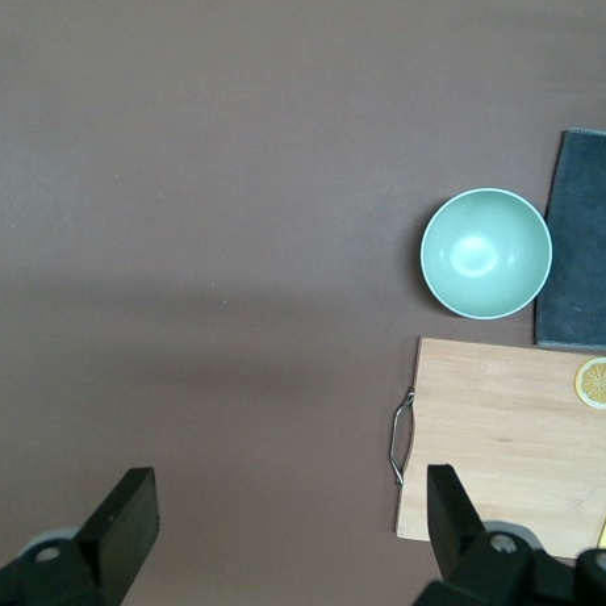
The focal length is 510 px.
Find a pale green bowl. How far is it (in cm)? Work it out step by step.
Position in the image: (485, 251)
Edges: (421, 253), (551, 253)
Span in pixels = 551 - 421 = 130 px
Physical span ~ 13.2 cm
Distance = focal length * physical span / span in pixels = 510 * 13.2 / 130 = 51.8 cm
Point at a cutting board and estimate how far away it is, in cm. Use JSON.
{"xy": [535, 455], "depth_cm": 57.4}
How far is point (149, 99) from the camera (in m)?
0.564
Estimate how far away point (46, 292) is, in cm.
58.7
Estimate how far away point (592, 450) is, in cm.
57.2
